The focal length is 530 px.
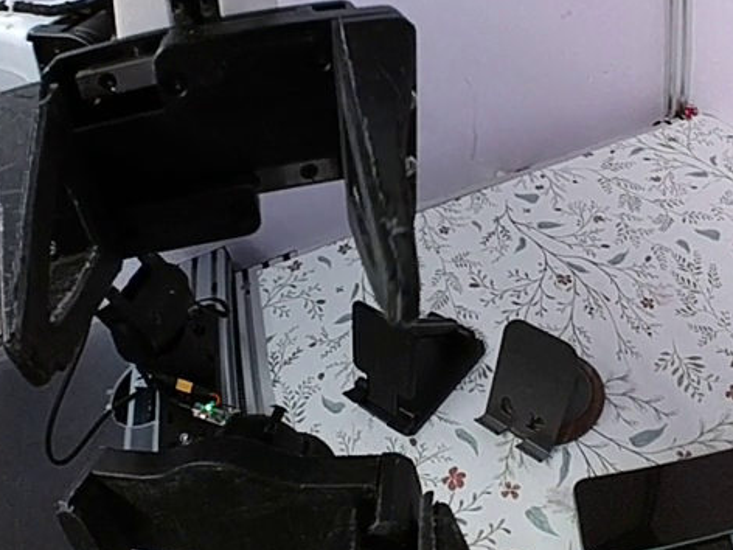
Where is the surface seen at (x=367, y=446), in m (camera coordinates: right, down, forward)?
(0.000, 0.147, 0.438)

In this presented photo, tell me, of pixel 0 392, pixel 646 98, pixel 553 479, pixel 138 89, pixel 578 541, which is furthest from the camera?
pixel 646 98

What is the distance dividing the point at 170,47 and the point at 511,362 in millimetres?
337

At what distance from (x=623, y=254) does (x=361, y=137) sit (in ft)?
1.615

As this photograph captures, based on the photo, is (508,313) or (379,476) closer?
(379,476)

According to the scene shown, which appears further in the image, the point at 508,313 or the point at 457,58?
the point at 457,58

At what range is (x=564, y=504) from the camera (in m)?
0.352

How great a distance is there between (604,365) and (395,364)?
0.611 ft

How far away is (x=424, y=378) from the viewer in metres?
0.464

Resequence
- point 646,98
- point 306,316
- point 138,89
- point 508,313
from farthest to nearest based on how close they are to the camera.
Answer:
point 646,98
point 306,316
point 508,313
point 138,89

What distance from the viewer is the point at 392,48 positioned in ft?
0.395

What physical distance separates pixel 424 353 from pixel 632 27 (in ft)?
1.845

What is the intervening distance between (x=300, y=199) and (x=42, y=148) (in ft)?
1.906

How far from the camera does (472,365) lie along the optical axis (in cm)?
46.8

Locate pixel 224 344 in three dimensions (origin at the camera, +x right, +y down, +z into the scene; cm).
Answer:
(-15.8, 7.7, 57.3)

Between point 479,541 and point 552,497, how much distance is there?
6.4cm

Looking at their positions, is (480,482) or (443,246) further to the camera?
(443,246)

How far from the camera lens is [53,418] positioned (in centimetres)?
53.0

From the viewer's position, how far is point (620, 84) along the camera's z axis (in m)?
0.695

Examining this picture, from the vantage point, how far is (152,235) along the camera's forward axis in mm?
163

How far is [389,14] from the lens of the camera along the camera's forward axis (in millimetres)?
128

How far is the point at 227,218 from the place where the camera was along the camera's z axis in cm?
16.5

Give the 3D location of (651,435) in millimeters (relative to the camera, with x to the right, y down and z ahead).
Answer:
(225, 130, 367)
